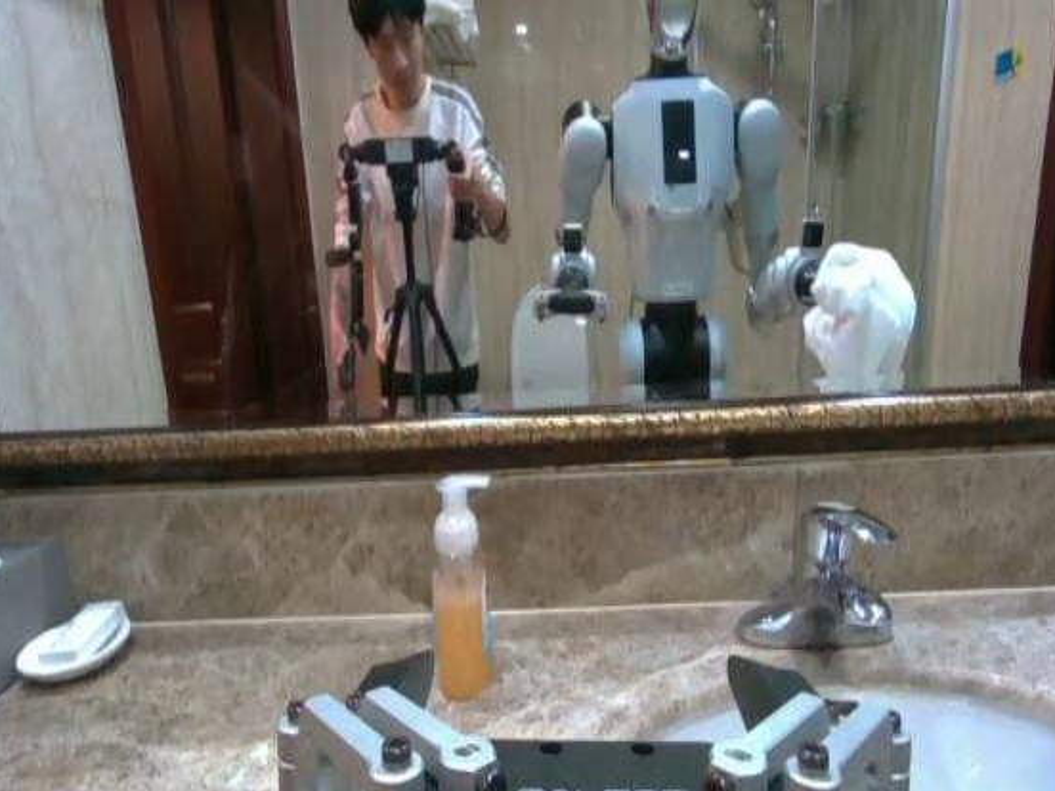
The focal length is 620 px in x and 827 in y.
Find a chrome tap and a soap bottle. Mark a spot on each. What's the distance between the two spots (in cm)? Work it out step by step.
Chrome tap: pixel (824, 610), depth ≈ 60.6 cm
Soap bottle: pixel (459, 581), depth ≈ 58.3 cm
Gap across the image ≈ 35.7 cm
Depth gap = 60.6 - 58.3 = 2.3 cm
Distance = sqrt(gap across the image^2 + depth gap^2) = sqrt(35.7^2 + 2.3^2) = 35.8 cm
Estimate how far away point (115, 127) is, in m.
1.157
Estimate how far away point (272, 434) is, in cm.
65.8
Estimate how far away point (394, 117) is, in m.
1.748
